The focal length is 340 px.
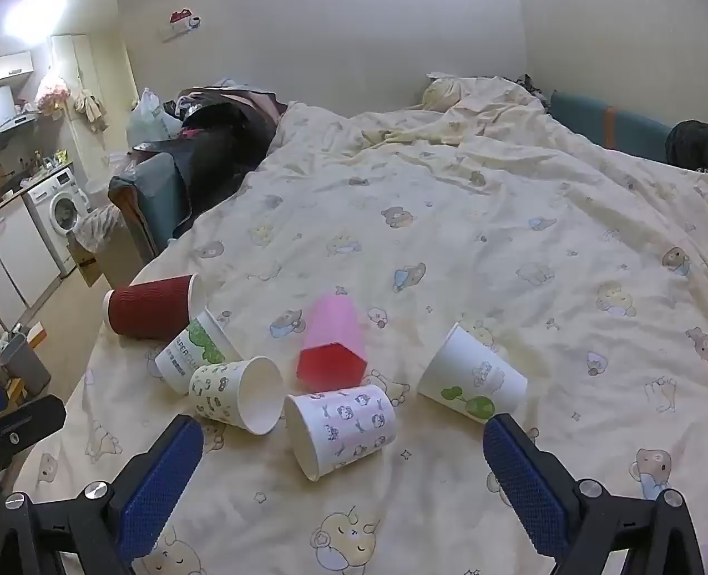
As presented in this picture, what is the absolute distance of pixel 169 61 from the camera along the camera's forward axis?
1.264 metres

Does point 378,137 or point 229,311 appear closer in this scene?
point 229,311

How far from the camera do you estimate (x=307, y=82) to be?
4.653 feet

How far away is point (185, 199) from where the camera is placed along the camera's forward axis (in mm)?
697

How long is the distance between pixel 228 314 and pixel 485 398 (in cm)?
33.8

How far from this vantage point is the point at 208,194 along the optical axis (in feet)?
2.674

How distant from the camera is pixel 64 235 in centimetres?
195.9

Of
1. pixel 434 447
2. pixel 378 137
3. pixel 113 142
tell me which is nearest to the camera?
pixel 434 447

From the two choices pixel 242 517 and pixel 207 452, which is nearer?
pixel 242 517

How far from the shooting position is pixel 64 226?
201.6 centimetres

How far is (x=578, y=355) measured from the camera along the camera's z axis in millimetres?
295

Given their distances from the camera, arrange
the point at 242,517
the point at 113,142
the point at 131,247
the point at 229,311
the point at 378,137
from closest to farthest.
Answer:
the point at 242,517 → the point at 229,311 → the point at 131,247 → the point at 378,137 → the point at 113,142

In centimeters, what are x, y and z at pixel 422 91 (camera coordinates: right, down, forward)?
(33.7, -96.6, 145.4)

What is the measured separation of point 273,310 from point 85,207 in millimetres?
2890

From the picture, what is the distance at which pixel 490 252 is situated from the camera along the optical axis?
45.5cm

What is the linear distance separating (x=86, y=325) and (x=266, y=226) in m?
1.461

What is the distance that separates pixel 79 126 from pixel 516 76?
3.263 metres

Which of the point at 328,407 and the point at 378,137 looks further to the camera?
the point at 378,137

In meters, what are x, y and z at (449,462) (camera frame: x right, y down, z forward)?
(0.079, 0.139, 0.242)

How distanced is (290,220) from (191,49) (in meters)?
1.415

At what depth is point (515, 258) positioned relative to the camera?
0.438 metres

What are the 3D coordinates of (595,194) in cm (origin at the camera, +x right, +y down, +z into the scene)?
(48.0, -19.8, 54.0)

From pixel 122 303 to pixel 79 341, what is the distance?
1.425 meters
